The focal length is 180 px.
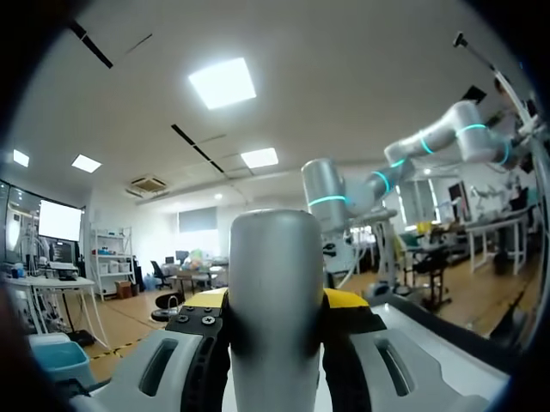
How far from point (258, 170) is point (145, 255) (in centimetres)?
407.6

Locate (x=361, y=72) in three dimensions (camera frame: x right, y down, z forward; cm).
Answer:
(91.9, -157.4, 143.5)

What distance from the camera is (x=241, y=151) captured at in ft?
9.754

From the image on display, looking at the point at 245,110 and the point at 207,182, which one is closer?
the point at 245,110

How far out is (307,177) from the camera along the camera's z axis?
0.466 m

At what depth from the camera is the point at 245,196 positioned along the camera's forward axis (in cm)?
504.8

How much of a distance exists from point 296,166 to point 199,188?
230.6 centimetres

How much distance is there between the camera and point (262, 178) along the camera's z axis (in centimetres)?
398.0

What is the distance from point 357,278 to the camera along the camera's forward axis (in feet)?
11.731

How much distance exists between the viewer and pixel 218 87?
57.99 inches

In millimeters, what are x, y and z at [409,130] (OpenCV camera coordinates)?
(2362, -1502, 2432)

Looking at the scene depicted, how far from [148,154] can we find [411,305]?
3483 millimetres

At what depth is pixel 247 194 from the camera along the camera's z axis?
4888 mm

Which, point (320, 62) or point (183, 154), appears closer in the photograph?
point (320, 62)

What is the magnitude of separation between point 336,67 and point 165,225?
618.0 cm

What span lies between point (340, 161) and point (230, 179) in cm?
250.1

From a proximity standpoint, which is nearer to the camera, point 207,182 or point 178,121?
point 178,121

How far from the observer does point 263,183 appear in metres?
4.272

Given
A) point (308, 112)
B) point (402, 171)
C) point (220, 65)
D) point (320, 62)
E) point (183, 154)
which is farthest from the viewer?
point (183, 154)

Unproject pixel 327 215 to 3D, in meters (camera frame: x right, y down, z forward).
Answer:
(0.114, 0.008, 0.418)

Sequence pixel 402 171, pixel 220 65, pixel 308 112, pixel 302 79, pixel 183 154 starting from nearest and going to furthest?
pixel 402 171 → pixel 220 65 → pixel 302 79 → pixel 308 112 → pixel 183 154

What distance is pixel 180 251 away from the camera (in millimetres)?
5098

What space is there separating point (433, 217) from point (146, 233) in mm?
8133
